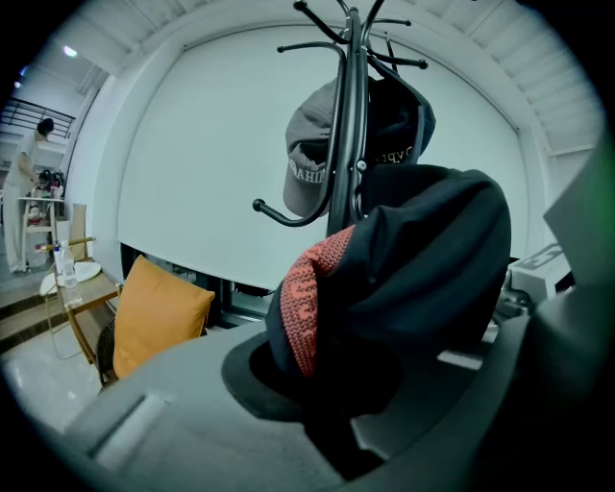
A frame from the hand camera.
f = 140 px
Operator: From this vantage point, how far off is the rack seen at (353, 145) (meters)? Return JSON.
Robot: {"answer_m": 0.144}
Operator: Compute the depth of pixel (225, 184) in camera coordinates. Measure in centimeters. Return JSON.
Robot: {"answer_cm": 53.0}
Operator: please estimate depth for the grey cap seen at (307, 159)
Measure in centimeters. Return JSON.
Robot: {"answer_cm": 19.4}
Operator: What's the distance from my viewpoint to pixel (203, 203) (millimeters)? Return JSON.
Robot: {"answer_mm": 536}
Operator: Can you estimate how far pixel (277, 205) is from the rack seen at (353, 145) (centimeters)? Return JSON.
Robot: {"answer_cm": 42.9}
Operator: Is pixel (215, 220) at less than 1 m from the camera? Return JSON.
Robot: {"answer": true}
